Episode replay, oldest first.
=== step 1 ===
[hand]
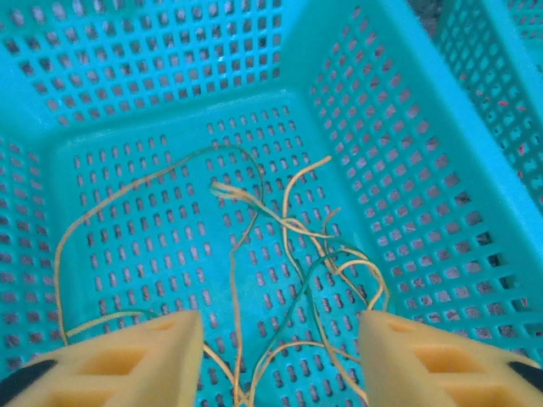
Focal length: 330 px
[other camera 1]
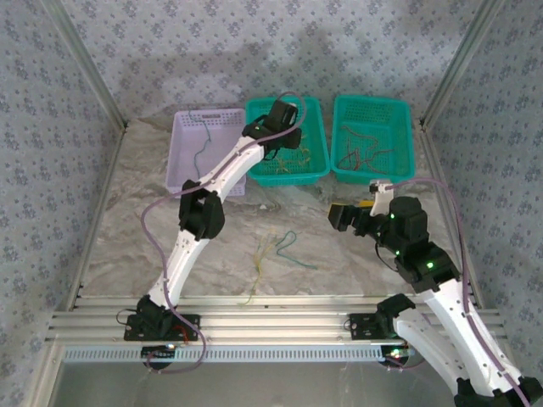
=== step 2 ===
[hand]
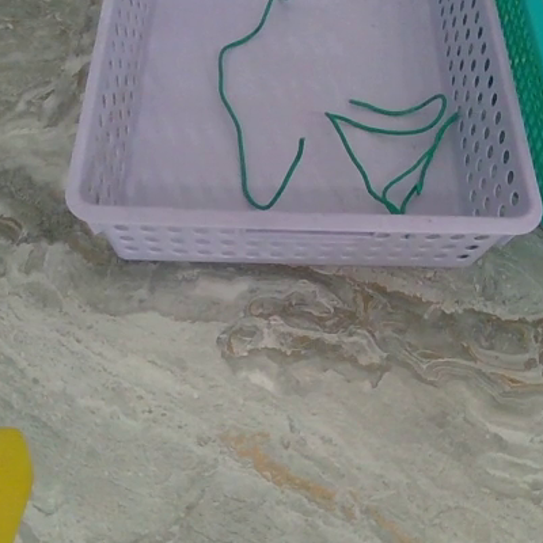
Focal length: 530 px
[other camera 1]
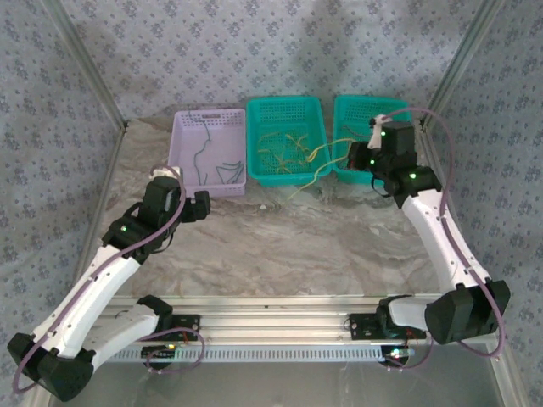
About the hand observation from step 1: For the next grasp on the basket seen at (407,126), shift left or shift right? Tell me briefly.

My answer: right.

